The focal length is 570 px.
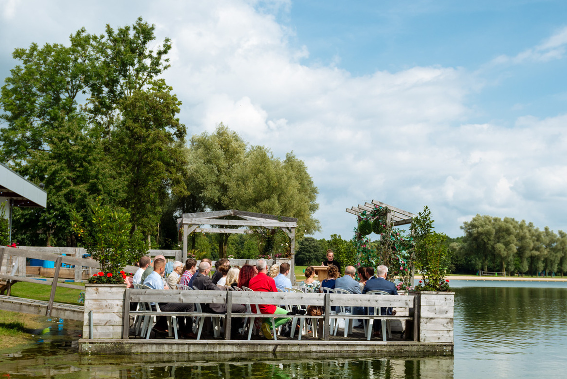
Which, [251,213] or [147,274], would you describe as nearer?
[147,274]

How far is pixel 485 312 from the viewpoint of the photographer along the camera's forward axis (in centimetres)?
2220

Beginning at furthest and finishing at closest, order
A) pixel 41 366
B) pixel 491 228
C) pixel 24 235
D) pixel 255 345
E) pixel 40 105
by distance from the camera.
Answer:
pixel 491 228 > pixel 40 105 > pixel 24 235 > pixel 255 345 > pixel 41 366

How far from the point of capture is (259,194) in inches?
1490

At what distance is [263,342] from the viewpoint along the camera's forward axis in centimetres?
1013

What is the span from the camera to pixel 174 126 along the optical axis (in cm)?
3504

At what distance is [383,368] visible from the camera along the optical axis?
952 cm

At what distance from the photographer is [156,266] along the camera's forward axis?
10.5 meters

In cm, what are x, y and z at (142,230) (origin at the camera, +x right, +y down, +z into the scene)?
(-827, 242, 3335)

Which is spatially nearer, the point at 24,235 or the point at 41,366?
the point at 41,366

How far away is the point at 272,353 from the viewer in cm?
1019

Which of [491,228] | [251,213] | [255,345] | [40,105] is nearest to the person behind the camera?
[255,345]

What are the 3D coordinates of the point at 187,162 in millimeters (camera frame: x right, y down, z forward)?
(-6567, -1839, 39305)

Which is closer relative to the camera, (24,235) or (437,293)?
(437,293)

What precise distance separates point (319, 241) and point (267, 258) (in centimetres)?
4101

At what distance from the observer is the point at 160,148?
111 ft

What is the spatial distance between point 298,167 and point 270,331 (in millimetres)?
34086

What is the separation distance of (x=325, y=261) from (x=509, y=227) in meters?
55.8

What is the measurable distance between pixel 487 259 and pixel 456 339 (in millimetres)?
59303

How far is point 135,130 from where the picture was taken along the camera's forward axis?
33.4 m

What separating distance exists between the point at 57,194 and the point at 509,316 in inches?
875

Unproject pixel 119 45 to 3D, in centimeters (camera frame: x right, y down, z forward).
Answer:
(-1030, -903, 3663)

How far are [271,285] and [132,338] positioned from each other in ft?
8.73
